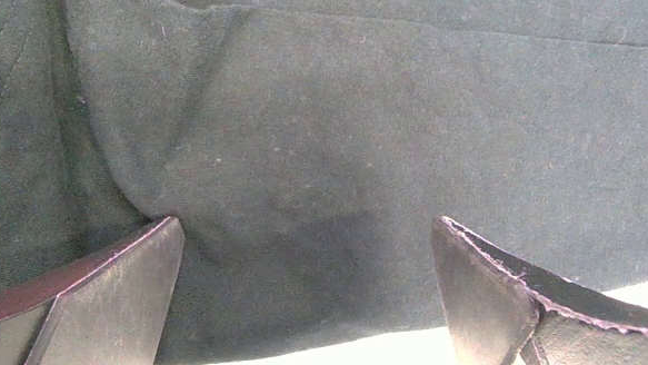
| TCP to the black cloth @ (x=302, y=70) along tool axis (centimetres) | 5 |
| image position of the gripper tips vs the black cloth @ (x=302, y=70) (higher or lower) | lower |
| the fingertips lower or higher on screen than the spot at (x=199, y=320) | higher |
